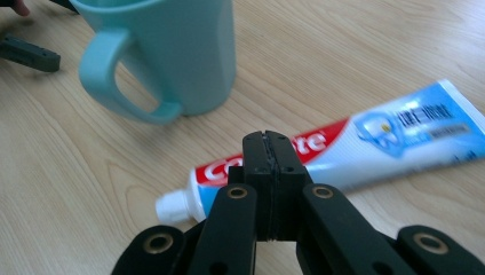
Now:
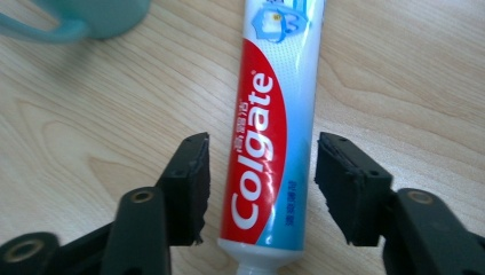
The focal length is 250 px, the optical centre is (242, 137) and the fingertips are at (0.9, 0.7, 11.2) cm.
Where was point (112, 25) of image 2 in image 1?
[199, 106]
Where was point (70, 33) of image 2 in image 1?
[169, 115]
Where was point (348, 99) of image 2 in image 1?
[420, 202]
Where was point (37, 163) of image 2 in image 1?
[117, 224]
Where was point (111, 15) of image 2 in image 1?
[202, 100]
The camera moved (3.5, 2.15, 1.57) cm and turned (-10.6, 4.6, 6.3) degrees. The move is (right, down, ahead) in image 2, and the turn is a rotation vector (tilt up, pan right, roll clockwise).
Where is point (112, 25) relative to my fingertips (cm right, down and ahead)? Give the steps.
Match in image 1: (199, 106)
Lens distortion: small
Corrected for the turn = (199, 106) rotated by (10.6, -4.6, -6.3) degrees = (170, 63)
Parallax in x = 170 - 112 = 58 px
Pixels from centre = 170 - 242 = -72 px
Depth = (focal length × move right - pixels from centre × move ahead) / parallax = (250 × 3.5 - (-72) × 1.57) / 58 = (875 - (-113.04)) / 58 = 988.04 / 58 = 17.0 cm
Right of the camera = (x - centre x) × depth / focal length = (112 - 242) × 17.0 / 250 = -8.8 cm
Down from the camera = (y - centre y) × depth / focal length = (25 - 137) × 17.0 / 250 = -7.6 cm
Offset = (right, down, depth) - fingertips = (-8.8, -7.6, 17.0) - (0.9, 0.7, 11.2) = (-9.7, -8.3, 5.8) cm
Between the fingers? no
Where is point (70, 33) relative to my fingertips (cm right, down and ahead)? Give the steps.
Match in image 1: (169, 115)
Lens distortion: small
Corrected for the turn = (169, 115) rotated by (10.6, -4.6, -6.3) degrees = (139, 76)
Parallax in x = 139 - 70 = 69 px
Pixels from centre = 139 - 242 = -103 px
Depth = (focal length × move right - pixels from centre × move ahead) / parallax = (250 × 3.5 - (-103) × 1.57) / 69 = (875 - (-161.71)) / 69 = 1036.71 / 69 = 15.0 cm
Right of the camera = (x - centre x) × depth / focal length = (70 - 242) × 15.0 / 250 = -10.3 cm
Down from the camera = (y - centre y) × depth / focal length = (33 - 137) × 15.0 / 250 = -6.2 cm
Offset = (right, down, depth) - fingertips = (-10.3, -6.2, 15.0) - (0.9, 0.7, 11.2) = (-11.2, -6.9, 3.8) cm
Between the fingers? no
